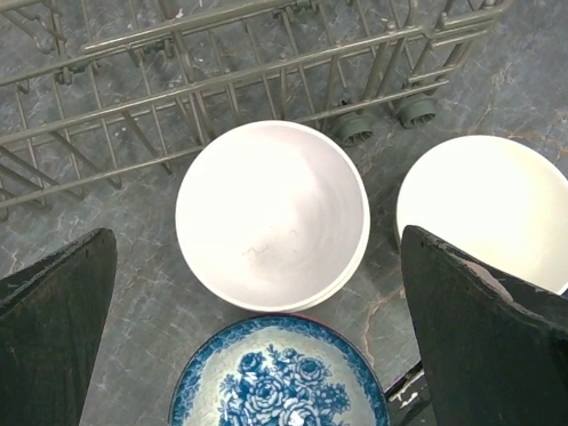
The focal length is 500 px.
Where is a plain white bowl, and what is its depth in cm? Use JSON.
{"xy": [273, 203], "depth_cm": 32.9}
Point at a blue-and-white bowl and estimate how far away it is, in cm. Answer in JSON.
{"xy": [277, 390], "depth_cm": 30.8}
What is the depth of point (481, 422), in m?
0.095
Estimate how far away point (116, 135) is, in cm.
41.9
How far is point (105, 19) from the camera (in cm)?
45.2
